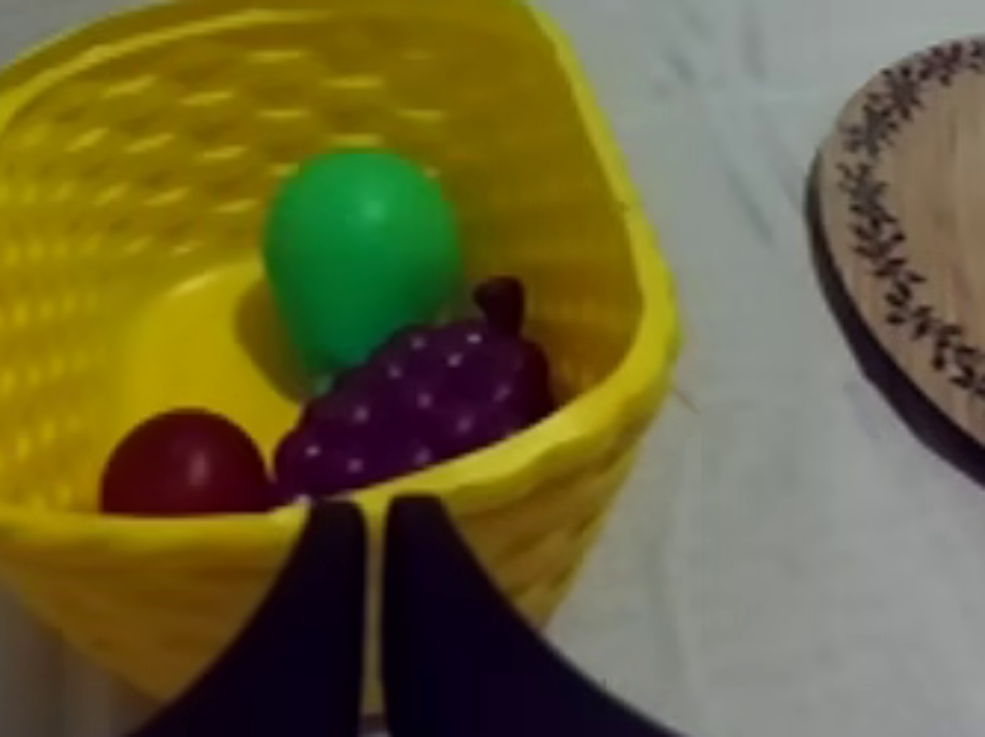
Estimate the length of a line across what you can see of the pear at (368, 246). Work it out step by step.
Actual span ≈ 6.8 cm
Opposite edges: (270, 298), (451, 203)
Apparent span = √((451 - 270)² + (298 - 203)²) = 204 px
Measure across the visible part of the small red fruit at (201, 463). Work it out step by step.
Actual span ≈ 4.4 cm
Opposite edges: (107, 463), (264, 463)
Apparent span = 264 - 107 = 157 px
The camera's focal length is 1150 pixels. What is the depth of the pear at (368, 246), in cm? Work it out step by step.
Depth = focal length · actual span / apparent span = 1150 · 6.8 / 204 = 38.3 cm
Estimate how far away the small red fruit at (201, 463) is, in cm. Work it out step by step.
Depth = focal length · actual span / apparent span = 1150 · 4.4 / 157 = 32.2 cm
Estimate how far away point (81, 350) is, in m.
0.385
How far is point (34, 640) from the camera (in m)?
0.320
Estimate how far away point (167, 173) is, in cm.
41.8
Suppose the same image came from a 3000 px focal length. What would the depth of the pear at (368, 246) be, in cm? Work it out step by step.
Depth = focal length · actual span / apparent span = 3000 · 6.8 / 204 = 100.0 cm
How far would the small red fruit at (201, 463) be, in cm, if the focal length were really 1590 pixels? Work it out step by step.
Depth = focal length · actual span / apparent span = 1590 · 4.4 / 157 = 44.6 cm
